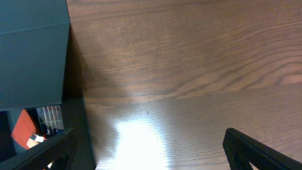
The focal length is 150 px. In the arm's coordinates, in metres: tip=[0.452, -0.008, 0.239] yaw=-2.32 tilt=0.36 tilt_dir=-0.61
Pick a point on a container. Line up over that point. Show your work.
Container: pixel (32, 52)
Going straight down, the gripper lands at: (156, 91)
Error right in the picture ≈ -0.258 m
Error up in the picture ≈ 0.084 m
Picture right, in the arm's axes = (cos(yaw), sin(yaw)) = (cos(-2.32), sin(-2.32)) = (-0.681, -0.732)
Picture up, in the arm's axes = (-sin(yaw), cos(yaw)) = (0.732, -0.681)
Move = error right · picture right + error up · picture up = -0.258 · (-0.681, -0.732) + 0.084 · (0.732, -0.681) = (0.237, 0.132) m
Goal = tip + move = (0.452, -0.008) + (0.237, 0.132) = (0.689, 0.124) m
Length of the move = √(0.237² + 0.132²) = 0.271 m
Lined up before moving (within 0.02 m)? 0.271 ≥ 0.02, so no
